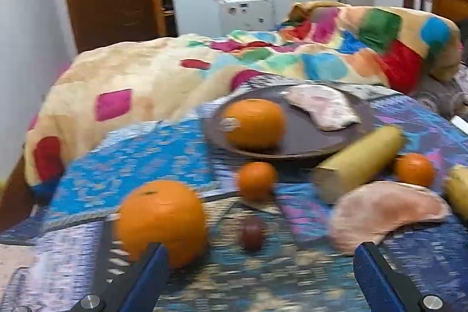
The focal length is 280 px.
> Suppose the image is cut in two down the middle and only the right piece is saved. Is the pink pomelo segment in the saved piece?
Yes.
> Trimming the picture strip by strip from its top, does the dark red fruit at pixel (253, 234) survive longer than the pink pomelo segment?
Yes.
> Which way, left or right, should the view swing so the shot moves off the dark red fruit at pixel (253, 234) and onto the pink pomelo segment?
Right.
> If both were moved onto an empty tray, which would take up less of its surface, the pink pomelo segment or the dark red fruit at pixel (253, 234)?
The dark red fruit.
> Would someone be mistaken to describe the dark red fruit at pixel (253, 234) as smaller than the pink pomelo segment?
No.
